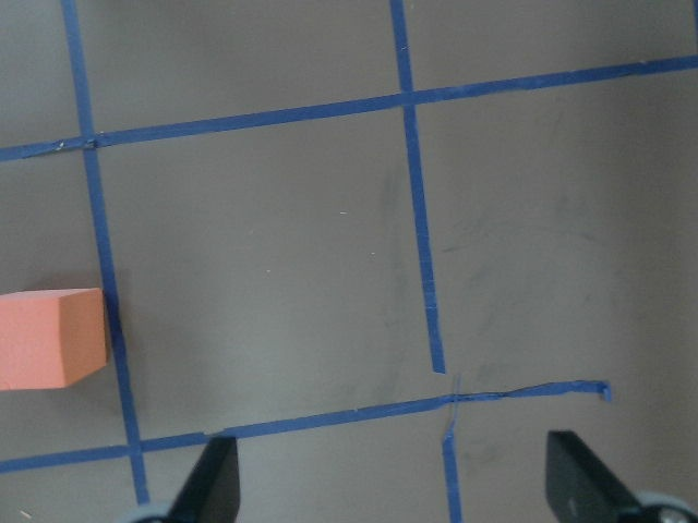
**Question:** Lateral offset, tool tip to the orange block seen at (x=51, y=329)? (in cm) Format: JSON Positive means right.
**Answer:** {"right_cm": -20.8}

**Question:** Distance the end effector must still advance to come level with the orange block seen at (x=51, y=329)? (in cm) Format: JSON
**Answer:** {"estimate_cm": 16.6}

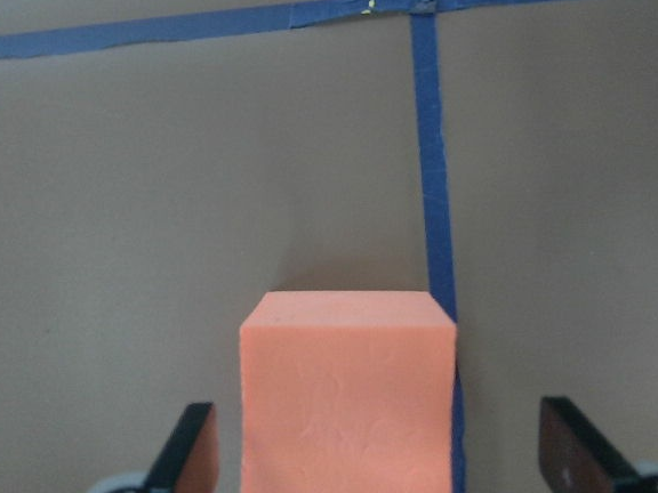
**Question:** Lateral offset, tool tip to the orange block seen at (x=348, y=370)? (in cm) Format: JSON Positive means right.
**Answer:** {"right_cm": -0.8}

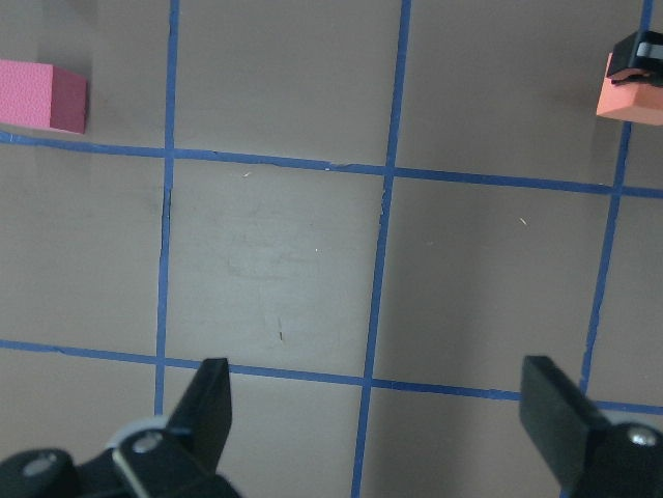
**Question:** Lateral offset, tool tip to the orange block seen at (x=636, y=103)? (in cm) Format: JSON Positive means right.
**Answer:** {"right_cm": 23.2}

